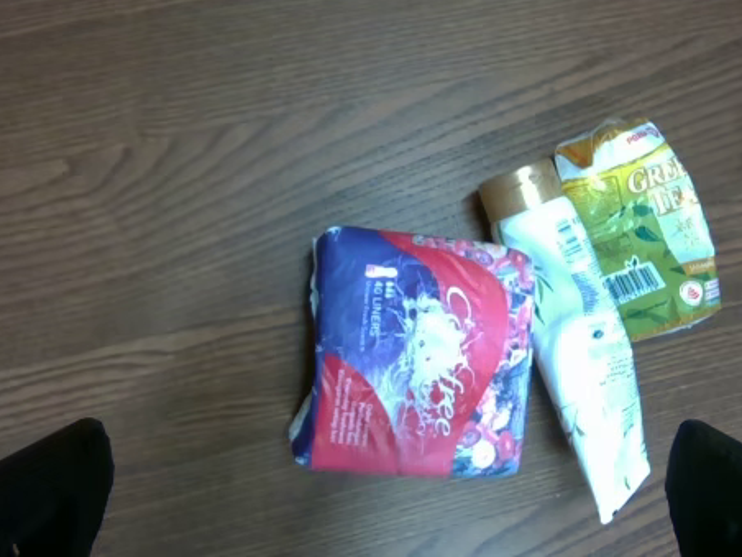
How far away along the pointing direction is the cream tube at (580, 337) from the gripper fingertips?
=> 19.2 cm
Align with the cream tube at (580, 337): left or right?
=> Right
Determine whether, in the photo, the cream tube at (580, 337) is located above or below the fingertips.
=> Above
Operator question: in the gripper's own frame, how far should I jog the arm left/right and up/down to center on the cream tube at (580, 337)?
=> Right 11.8 cm / down 10.5 cm
